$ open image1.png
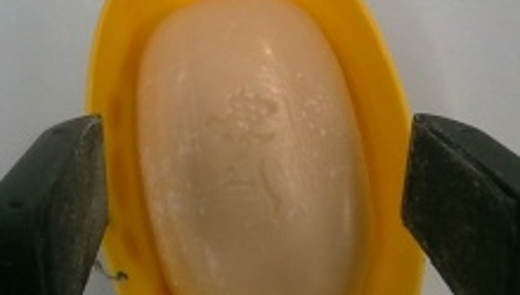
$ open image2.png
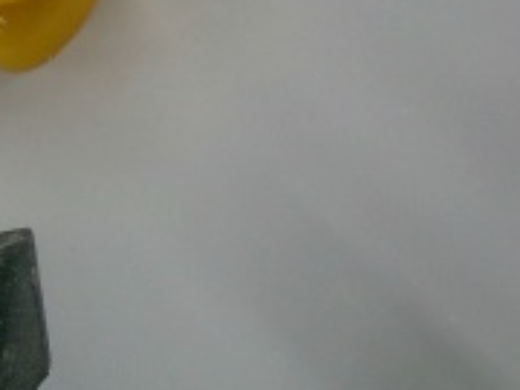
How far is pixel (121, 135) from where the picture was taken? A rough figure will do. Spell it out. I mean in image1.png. twelve centimetres
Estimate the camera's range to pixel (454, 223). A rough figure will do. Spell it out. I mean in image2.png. sixteen centimetres
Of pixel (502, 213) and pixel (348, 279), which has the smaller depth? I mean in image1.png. pixel (502, 213)
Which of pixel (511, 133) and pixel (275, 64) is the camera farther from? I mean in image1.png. pixel (511, 133)
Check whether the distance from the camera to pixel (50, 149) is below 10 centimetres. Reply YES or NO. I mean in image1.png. YES
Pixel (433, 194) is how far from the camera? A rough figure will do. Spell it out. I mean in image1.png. nine centimetres
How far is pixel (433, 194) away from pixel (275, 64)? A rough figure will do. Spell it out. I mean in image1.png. four centimetres
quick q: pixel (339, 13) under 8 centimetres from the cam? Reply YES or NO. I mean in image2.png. NO
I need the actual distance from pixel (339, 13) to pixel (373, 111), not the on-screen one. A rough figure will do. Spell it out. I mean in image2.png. four centimetres
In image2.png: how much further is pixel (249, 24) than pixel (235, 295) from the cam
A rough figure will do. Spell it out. four centimetres
